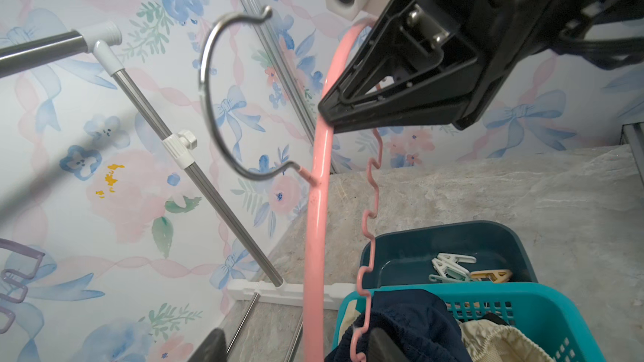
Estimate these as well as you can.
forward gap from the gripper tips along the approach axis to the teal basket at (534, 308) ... 0.133m
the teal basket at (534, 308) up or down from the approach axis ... down
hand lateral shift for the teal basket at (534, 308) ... 0.259m to the right
